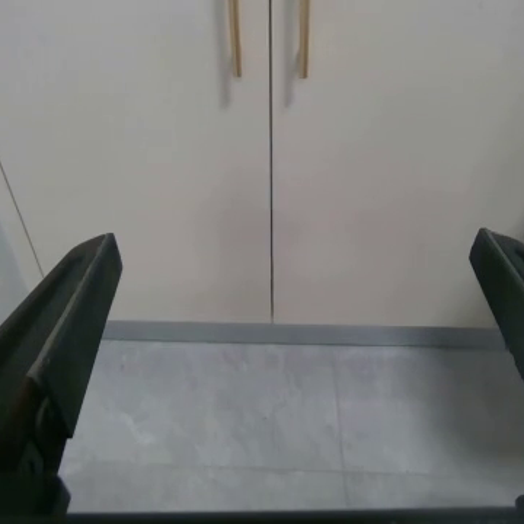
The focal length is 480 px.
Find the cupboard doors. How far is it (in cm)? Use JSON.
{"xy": [265, 146], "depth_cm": 61.9}
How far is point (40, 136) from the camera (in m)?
0.621
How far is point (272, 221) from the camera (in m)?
0.695
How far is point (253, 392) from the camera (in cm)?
86.3
